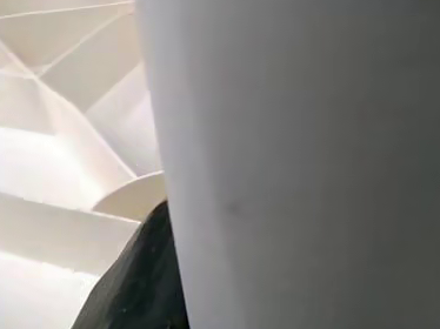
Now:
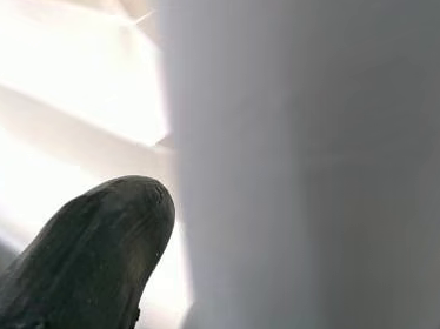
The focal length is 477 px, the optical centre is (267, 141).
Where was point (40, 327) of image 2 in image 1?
on the gripper
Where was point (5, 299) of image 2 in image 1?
on the gripper
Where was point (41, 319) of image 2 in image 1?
on the gripper
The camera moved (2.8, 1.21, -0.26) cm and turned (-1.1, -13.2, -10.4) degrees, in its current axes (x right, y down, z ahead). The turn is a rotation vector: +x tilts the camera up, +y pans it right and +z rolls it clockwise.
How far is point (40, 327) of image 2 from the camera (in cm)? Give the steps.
In image 1: it moves with the camera, so can't triangulate
Estimated depth ≈ 5.9 cm
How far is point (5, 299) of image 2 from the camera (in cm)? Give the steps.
In image 1: it moves with the camera, so can't triangulate
Estimated depth ≈ 5.6 cm
